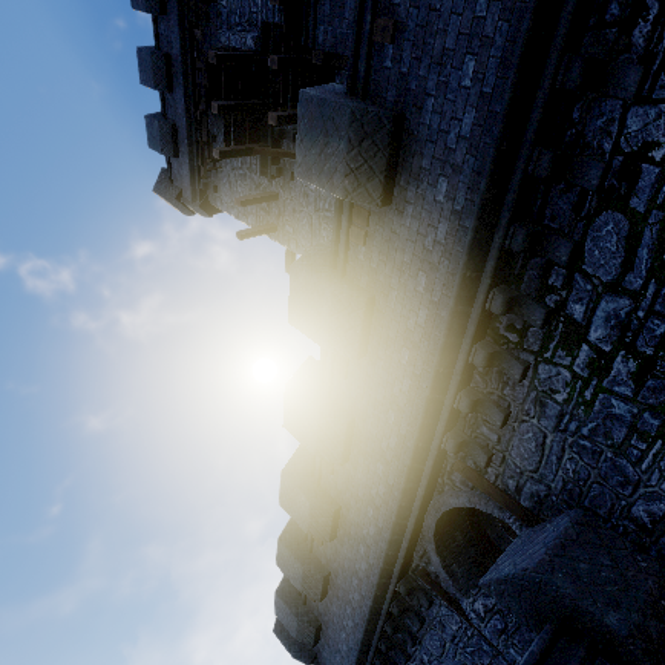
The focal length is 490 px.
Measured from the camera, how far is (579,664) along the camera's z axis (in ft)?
18.2

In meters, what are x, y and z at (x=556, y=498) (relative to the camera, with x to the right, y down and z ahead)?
(3.71, 2.74, 7.87)

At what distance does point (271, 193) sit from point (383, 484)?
1161cm

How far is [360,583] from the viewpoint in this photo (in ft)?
41.5

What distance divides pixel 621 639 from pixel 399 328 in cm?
526

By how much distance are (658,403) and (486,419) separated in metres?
2.75

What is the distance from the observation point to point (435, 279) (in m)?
7.66

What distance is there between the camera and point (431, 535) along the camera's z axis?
412 inches

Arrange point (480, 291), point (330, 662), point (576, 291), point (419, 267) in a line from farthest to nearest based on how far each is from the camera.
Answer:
point (330, 662), point (419, 267), point (480, 291), point (576, 291)

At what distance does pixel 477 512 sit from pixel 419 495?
8.53 feet

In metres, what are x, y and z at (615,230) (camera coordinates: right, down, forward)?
(3.50, -1.25, 5.98)

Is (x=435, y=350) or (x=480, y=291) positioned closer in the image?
(x=480, y=291)

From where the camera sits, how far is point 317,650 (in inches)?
646

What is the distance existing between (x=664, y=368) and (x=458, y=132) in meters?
4.04

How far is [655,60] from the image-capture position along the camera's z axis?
5.19m

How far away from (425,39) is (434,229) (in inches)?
97.4

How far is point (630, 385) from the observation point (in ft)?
21.1

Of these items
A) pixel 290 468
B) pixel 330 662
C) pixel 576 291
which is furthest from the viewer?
pixel 330 662

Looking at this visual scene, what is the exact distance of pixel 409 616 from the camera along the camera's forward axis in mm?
12140

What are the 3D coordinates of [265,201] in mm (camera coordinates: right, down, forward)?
(-2346, -4665, 17796)

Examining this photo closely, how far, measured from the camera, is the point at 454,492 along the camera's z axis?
9.54 meters

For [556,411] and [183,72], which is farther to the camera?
[183,72]
